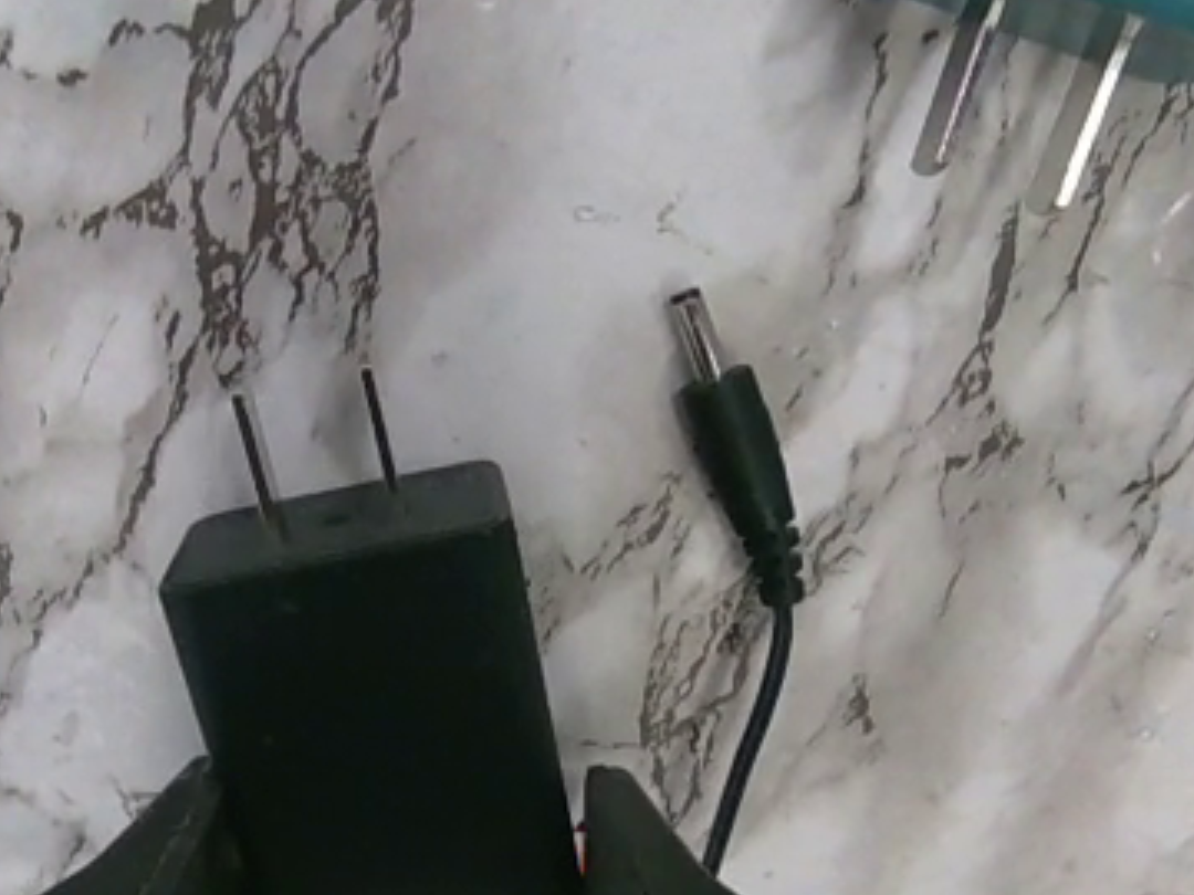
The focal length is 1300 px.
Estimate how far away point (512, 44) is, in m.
0.13
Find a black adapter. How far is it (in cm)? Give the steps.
Pixel: (353, 628)
Edges: (195, 715), (536, 645)
Apparent size = √((536 − 195)² + (715 − 645)²) = 348 px
Real size ≈ 3.4 cm
Depth = focal length × real size ÷ apparent size = 1300 × 3.4 ÷ 348 = 12.7 cm
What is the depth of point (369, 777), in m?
0.13
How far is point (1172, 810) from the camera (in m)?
0.17
